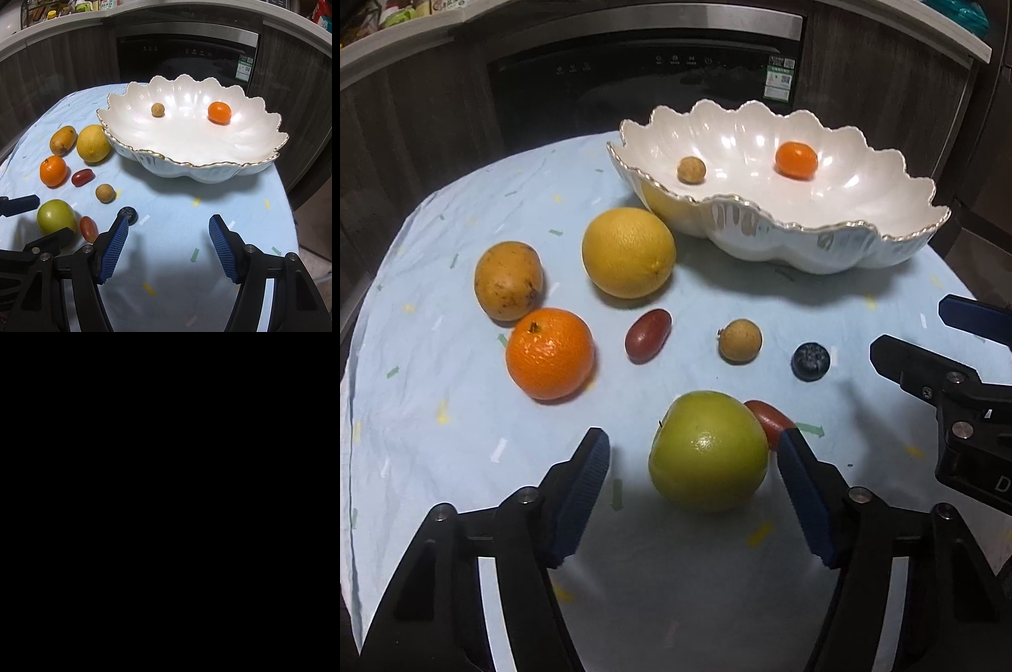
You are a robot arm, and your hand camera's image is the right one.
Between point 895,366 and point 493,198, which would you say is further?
point 493,198

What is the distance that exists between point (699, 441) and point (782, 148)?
30.9cm

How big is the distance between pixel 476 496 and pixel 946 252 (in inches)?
29.10

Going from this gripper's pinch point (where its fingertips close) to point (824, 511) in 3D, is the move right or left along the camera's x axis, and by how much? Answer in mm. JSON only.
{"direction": "right", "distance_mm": 31}

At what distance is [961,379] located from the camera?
73 mm

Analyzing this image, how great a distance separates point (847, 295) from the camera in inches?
7.83

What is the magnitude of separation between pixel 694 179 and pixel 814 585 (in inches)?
12.10

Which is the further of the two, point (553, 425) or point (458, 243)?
point (458, 243)

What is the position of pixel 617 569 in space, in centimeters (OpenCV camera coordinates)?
(-2.6, 9.8, 10.6)

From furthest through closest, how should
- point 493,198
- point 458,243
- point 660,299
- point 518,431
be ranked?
point 493,198
point 458,243
point 660,299
point 518,431

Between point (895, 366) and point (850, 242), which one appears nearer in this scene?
point (895, 366)

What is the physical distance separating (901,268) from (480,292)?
319 mm

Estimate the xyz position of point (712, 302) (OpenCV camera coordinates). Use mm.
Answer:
(22, -21, 196)

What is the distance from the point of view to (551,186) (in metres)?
0.296

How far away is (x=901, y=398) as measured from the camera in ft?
0.494

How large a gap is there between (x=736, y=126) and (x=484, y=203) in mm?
293

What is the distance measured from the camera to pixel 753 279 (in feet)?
0.682

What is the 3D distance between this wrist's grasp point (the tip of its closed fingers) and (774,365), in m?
0.066

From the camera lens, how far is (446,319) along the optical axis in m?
0.189

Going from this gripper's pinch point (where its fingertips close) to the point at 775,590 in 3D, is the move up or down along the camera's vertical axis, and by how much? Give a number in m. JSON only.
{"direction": "down", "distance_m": 0.067}

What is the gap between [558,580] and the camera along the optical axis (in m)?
0.101

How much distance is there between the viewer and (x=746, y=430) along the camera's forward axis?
0.105 m

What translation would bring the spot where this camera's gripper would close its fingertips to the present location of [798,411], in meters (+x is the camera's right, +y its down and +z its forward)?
(0.055, -0.002, 0.021)

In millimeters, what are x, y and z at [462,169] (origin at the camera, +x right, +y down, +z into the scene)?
(-454, -357, 491)

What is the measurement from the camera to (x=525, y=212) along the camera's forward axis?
0.267 m

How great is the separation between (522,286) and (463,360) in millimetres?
62

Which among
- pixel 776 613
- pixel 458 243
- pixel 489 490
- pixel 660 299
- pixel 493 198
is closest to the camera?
pixel 776 613
